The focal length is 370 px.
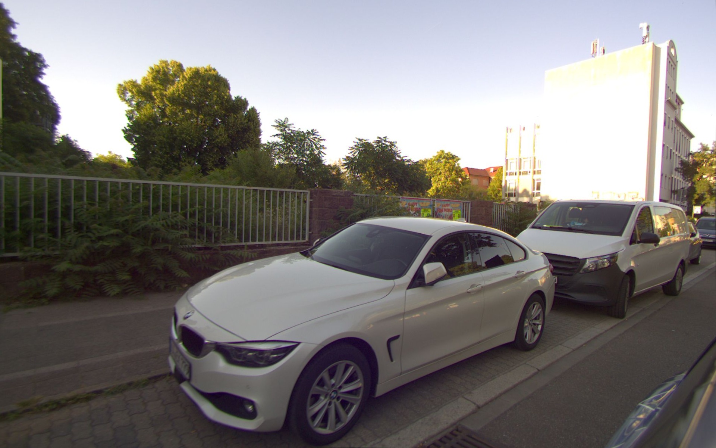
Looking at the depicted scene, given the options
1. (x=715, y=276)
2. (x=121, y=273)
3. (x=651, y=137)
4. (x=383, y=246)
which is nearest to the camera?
(x=383, y=246)

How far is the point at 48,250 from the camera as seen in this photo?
16.9ft

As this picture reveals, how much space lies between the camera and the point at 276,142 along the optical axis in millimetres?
22008

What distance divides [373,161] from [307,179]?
448 cm

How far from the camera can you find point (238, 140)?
47.4m

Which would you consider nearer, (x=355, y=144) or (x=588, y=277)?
(x=588, y=277)

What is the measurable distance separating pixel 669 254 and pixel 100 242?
9.44 meters

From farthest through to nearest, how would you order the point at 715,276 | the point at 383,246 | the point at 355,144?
the point at 355,144
the point at 715,276
the point at 383,246

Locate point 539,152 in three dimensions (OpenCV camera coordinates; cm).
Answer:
(3117, -1079, 6212)

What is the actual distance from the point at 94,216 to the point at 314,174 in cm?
1757

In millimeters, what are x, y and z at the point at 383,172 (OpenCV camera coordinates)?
(1831, -2699, 22012)

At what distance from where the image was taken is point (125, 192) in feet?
18.1

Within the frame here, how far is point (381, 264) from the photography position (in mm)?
4517

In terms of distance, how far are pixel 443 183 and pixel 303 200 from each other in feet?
218

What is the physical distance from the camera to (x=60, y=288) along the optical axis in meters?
4.99

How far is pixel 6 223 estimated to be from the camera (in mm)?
5099

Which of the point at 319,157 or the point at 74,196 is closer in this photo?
the point at 74,196

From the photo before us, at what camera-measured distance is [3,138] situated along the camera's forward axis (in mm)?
20276

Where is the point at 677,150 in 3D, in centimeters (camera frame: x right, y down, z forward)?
(4266, -879, 4875)

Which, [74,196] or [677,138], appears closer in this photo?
[74,196]

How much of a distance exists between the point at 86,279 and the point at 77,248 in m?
0.45

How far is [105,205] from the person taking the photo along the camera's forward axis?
17.6 ft

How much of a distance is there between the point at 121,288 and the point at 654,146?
57.0 meters
